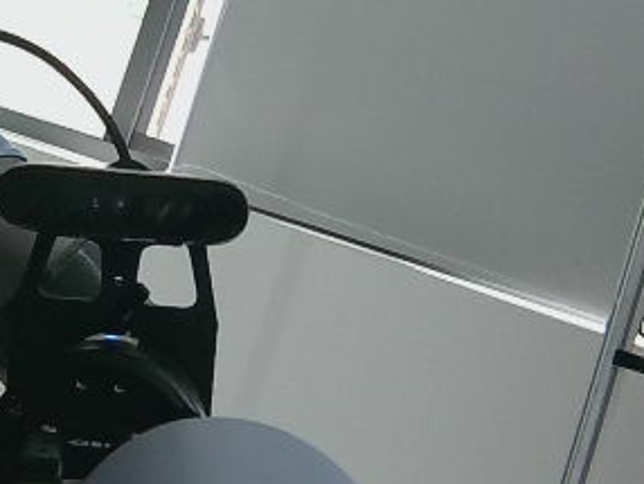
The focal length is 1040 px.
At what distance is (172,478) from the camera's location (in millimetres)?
210

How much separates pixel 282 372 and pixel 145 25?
994mm

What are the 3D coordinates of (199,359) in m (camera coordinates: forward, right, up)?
(0.381, -0.044, -0.042)

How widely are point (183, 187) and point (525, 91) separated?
232.7 cm

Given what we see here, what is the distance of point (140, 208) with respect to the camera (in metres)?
0.348

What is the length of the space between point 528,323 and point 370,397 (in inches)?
15.98

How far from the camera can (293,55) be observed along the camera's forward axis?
2560mm

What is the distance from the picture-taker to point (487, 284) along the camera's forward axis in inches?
102.44

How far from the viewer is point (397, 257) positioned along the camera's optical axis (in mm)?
2570

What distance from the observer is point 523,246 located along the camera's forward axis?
259.9 centimetres

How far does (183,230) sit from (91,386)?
6.1 cm

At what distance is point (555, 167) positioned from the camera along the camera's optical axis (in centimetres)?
260.0

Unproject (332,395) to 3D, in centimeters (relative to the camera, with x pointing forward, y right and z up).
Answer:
(253.0, 2.0, -35.8)

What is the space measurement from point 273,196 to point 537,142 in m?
0.642

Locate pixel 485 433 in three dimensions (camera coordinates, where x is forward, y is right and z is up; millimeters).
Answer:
(2556, 371, -440)

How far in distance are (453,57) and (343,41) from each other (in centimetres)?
26.8

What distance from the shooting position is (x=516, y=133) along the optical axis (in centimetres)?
259.2

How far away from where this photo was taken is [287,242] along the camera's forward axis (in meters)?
2.518
